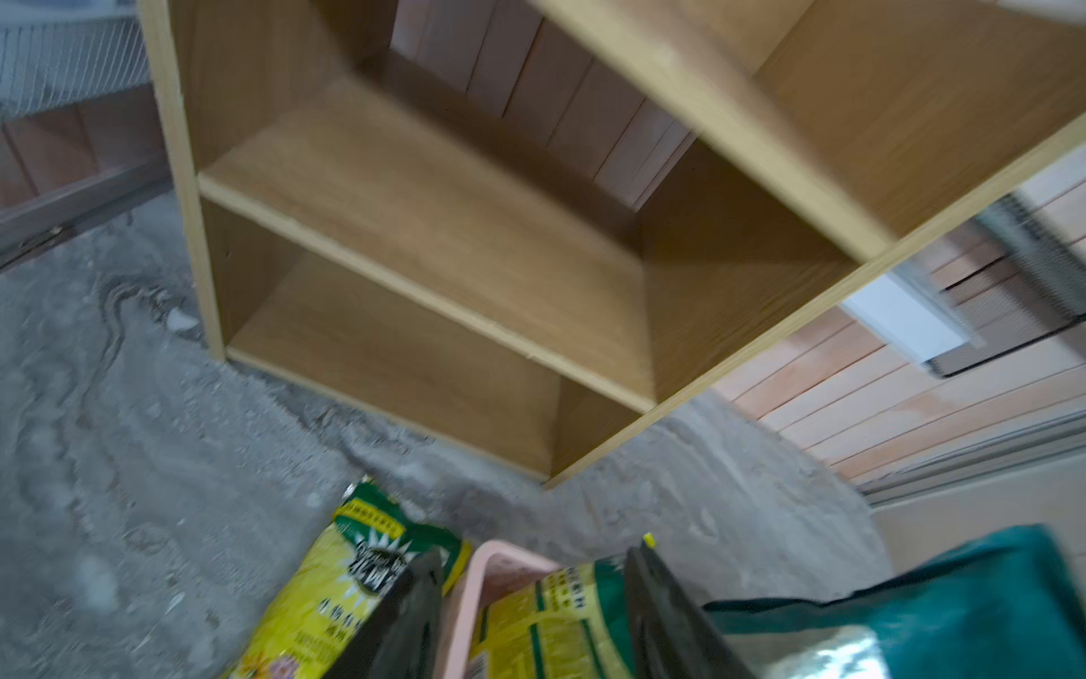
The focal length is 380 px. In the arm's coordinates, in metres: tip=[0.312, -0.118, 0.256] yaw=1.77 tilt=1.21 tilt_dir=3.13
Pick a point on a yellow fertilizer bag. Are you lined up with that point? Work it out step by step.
Yellow fertilizer bag: at (363, 550)
Going straight down, the gripper lands at: (362, 637)
Gap right in the image ≈ -0.015 m
Gap up in the image ≈ 0.047 m
Image right, in the arm's axes = (cos(yaw), sin(yaw)) = (cos(1.77), sin(1.77)) = (-0.198, 0.980)
Image up, in the arm's axes = (-sin(yaw), cos(yaw)) = (-0.980, -0.198)
Move = gap right × image right + gap up × image up = -0.015 × (-0.198, 0.980) + 0.047 × (-0.980, -0.198) = (-0.043, -0.024) m
New position = tip + move = (0.312, -0.118) + (-0.043, -0.024) = (0.269, -0.142) m
Distance to move = √((-0.043)² + (-0.024)²) = 0.049 m
Lined up (within 0.02 m)? 0.049 ≥ 0.02, so no
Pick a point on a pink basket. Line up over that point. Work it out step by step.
Pink basket: at (503, 567)
Going straight down, the gripper lands at: (362, 637)
Gap right in the image ≈ 0.078 m
Gap up in the image ≈ 0.038 m
Image right, in the arm's axes = (cos(yaw), sin(yaw)) = (cos(1.77), sin(1.77)) = (-0.198, 0.980)
Image up, in the arm's axes = (-sin(yaw), cos(yaw)) = (-0.980, -0.198)
Move = gap right × image right + gap up × image up = 0.078 × (-0.198, 0.980) + 0.038 × (-0.980, -0.198) = (-0.053, 0.069) m
New position = tip + move = (0.312, -0.118) + (-0.053, 0.069) = (0.259, -0.049) m
Distance to move = √((-0.053)² + 0.069²) = 0.087 m
Lined up before the move (within 0.02 m)? 0.087 ≥ 0.02, so no
